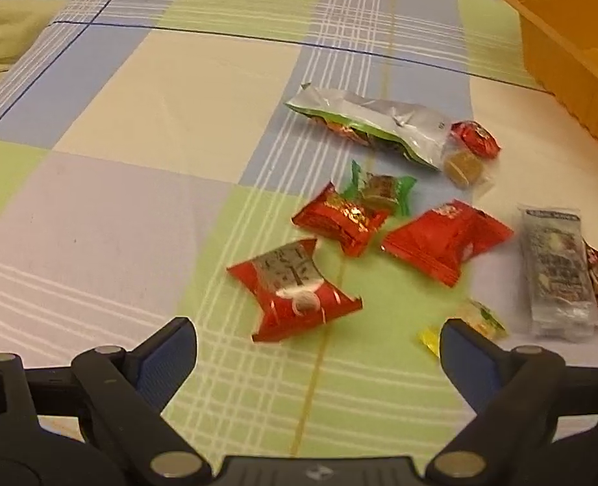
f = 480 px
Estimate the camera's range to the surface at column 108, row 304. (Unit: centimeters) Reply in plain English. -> The camera is separated from the surface at column 108, row 304 by 25.2 cm.
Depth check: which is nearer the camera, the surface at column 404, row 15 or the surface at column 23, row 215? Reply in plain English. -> Between the surface at column 404, row 15 and the surface at column 23, row 215, the one closer to the camera is the surface at column 23, row 215.
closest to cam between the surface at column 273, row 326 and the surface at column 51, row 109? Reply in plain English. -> Comparing the surface at column 273, row 326 and the surface at column 51, row 109, the smaller distance from the camera belongs to the surface at column 273, row 326.
